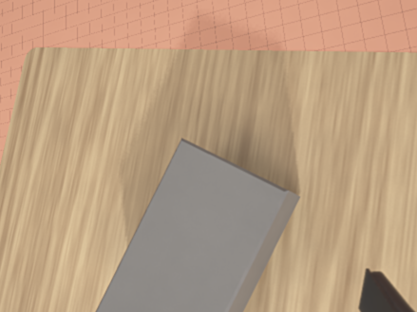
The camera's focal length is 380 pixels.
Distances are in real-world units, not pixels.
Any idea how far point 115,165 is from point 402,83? About 7.5 inches.
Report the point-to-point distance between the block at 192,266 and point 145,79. About 5.6 inches.
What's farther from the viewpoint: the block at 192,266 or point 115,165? Point 115,165.
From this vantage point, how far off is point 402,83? About 8.4 inches.
